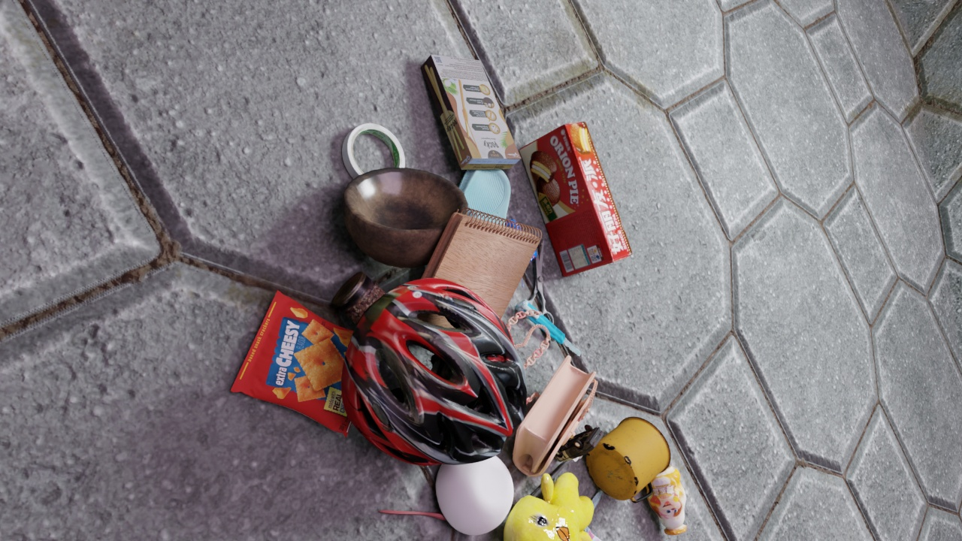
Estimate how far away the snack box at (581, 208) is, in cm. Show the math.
Endpoints: (550, 131), (598, 266)
Real span ≈ 23.9 cm
Apparent span = √((598 − 550)² + (266 − 131)²) = 143 px
Focal length ≈ 690 px
Distance from the camera = focal length × real span / apparent span = 690 × 23.9 / 143 = 115.3 cm
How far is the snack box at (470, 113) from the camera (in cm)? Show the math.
Endpoints: (444, 56), (490, 169)
Real span ≈ 19.2 cm
Apparent span = √((490 − 444)² + (169 − 56)²) = 122 px
Distance from the camera = focal length × real span / apparent span = 690 × 19.2 / 122 = 108.6 cm
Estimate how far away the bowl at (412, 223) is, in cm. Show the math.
Endpoints: (343, 207), (467, 207)
Real span ≈ 16.3 cm
Apparent span = 467 − 343 = 124 px
Distance from the camera = focal length × real span / apparent span = 690 × 16.3 / 124 = 90.7 cm
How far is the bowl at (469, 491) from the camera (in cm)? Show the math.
Endpoints: (435, 493), (514, 493)
Real span ≈ 10.5 cm
Apparent span = 514 − 435 = 79 px
Distance from the camera = focal length × real span / apparent span = 690 × 10.5 / 79 = 91.7 cm
